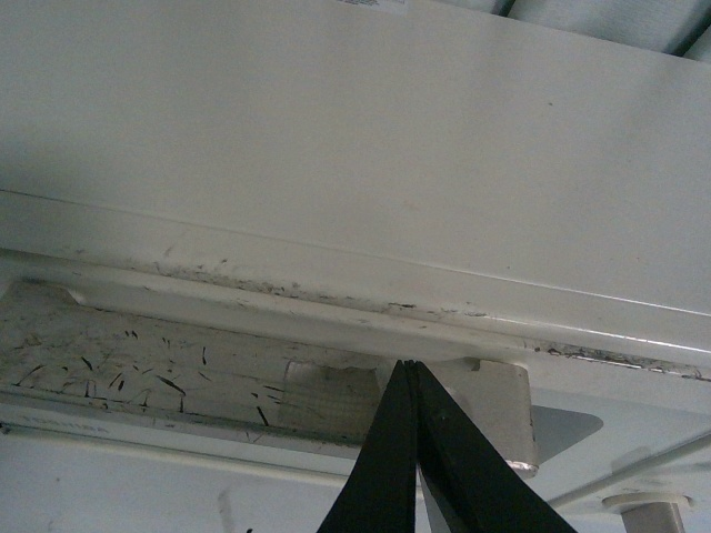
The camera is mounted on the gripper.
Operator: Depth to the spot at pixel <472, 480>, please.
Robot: ~6.6 centimeters
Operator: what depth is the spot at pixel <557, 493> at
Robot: ~21.3 centimeters
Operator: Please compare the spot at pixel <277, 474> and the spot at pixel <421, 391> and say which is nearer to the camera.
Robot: the spot at pixel <421, 391>
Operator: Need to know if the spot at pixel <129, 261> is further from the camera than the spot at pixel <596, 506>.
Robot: no
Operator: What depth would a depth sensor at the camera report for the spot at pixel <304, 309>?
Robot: ~10.0 centimeters
